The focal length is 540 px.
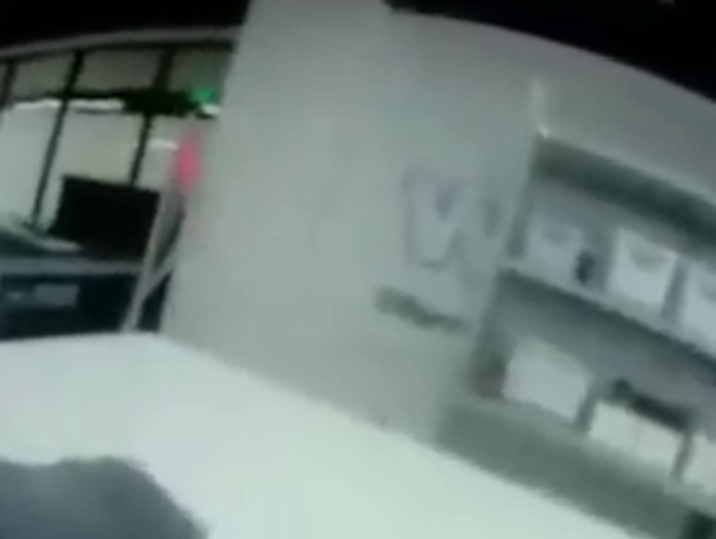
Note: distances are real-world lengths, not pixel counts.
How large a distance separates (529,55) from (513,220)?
3.938 feet

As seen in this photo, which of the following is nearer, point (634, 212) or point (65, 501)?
point (65, 501)

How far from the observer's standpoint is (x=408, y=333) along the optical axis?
2.797m

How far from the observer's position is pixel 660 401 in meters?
2.422

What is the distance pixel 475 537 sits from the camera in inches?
27.45

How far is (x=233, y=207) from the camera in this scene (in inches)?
118.88

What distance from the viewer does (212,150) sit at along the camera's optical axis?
3.065m

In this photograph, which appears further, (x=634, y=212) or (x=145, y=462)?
(x=634, y=212)

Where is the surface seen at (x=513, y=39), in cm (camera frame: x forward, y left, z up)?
(274.5, -88.4, 128.0)

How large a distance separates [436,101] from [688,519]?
8.128 ft

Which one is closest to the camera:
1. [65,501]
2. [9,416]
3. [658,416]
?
[65,501]

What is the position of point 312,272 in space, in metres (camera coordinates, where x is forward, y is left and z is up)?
(2.934, 0.238, -0.014)

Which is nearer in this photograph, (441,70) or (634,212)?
(634,212)

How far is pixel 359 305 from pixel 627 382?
144.2cm

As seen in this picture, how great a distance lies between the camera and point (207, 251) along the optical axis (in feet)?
9.971

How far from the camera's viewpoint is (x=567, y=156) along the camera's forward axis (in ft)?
7.306

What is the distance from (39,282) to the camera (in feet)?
7.362

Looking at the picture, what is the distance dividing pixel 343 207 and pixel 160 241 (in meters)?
1.010

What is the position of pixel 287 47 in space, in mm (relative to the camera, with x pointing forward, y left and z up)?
(3007, 343, 1308)

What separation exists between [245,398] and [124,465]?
1.793ft

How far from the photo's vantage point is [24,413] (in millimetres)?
604

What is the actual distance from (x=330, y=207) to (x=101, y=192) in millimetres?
1920

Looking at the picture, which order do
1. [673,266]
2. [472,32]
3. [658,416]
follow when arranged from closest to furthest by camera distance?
1. [673,266]
2. [658,416]
3. [472,32]
